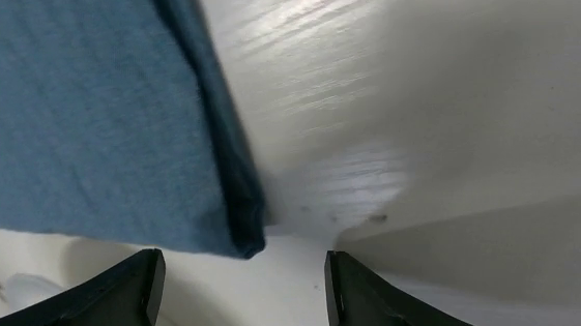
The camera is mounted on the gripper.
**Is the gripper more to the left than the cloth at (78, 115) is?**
no

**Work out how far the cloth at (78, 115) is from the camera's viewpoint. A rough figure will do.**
173 millimetres

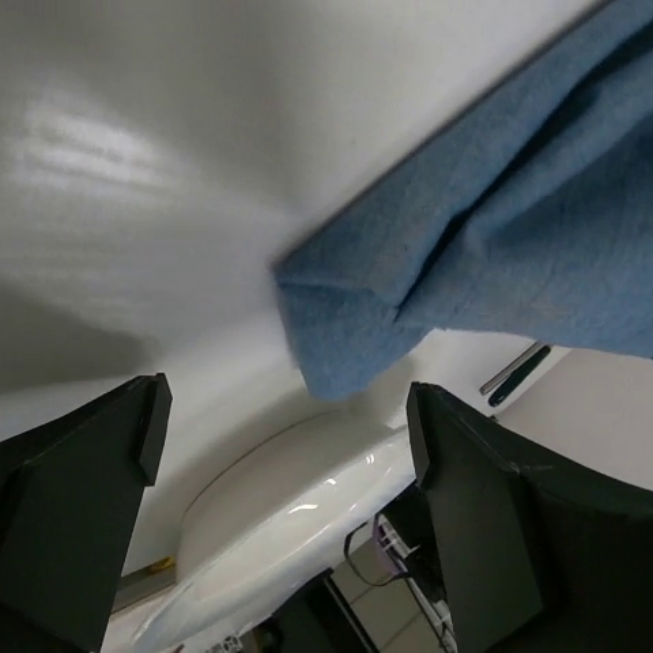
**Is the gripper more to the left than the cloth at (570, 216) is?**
yes

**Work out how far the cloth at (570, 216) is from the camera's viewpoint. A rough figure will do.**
159 millimetres

